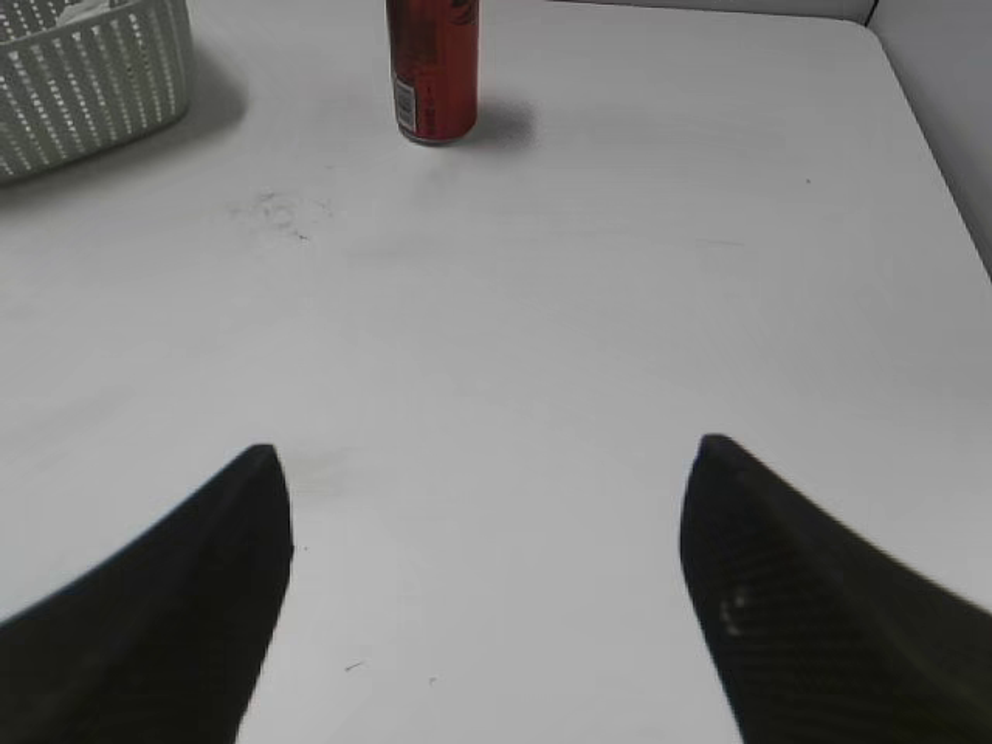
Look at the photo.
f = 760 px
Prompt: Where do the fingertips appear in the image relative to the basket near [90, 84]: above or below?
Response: below

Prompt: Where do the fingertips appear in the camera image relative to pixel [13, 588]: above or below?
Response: above

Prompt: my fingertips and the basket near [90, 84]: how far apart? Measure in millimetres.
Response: 440

